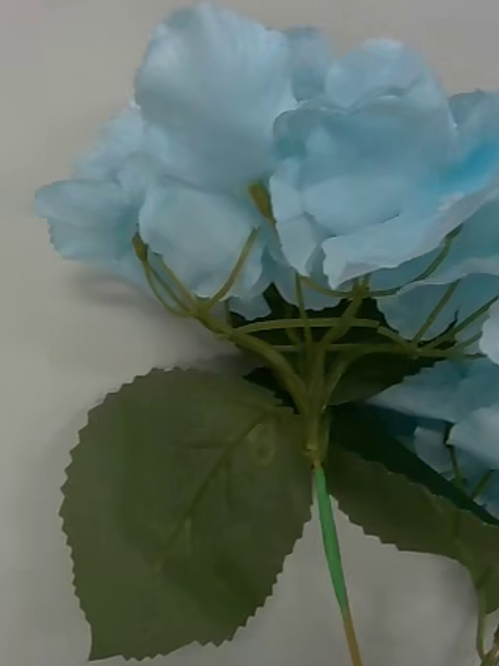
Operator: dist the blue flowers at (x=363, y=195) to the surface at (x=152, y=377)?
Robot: 10 cm.
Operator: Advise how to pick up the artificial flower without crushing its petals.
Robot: Grip it gently by the stem.
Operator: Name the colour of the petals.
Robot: Light blue
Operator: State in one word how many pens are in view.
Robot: Zero
